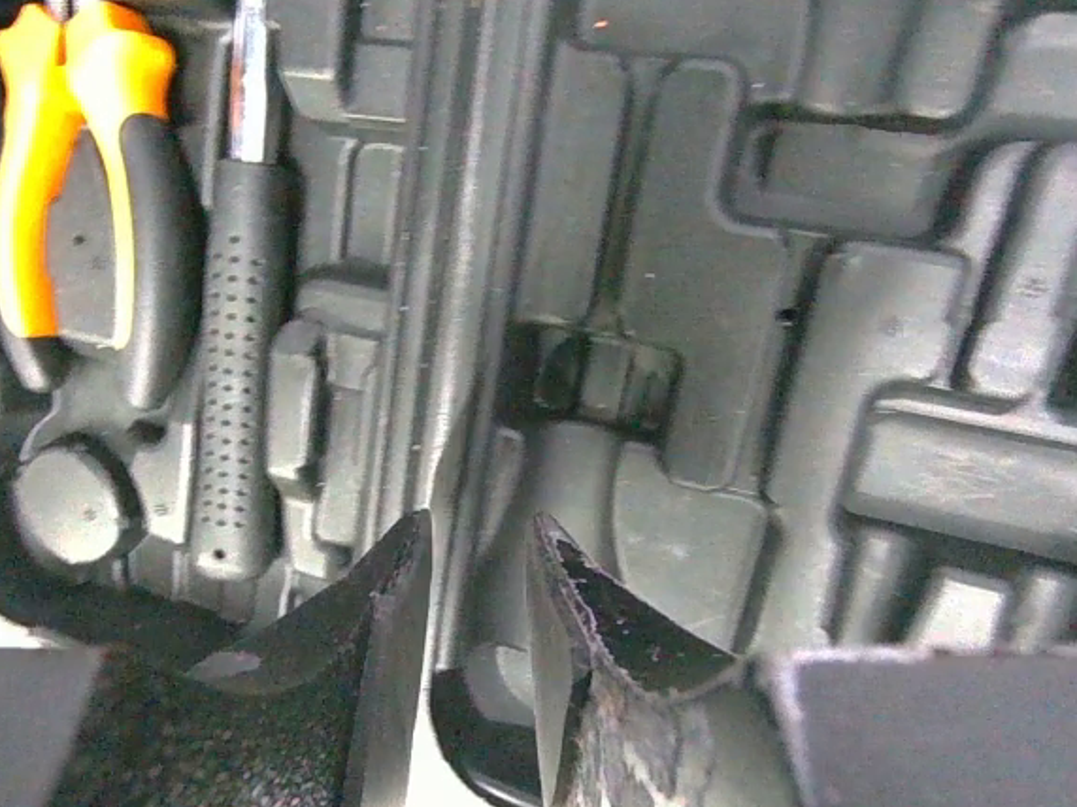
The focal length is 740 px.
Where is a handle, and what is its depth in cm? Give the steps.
Pixel: (232, 540)
Edges: (230, 580), (252, 162)
Size in the image = sqrt((252 - 230)**2 + (580 - 162)**2) = 419 px
Physical size ~ 10.5 cm
Depth = focal length * physical size / size in the image = 740 * 10.5 / 419 = 18.5 cm
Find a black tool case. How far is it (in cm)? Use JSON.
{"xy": [685, 266], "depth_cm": 14.0}
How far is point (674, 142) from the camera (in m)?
0.136
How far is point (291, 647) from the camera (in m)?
0.080
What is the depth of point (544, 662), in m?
0.108
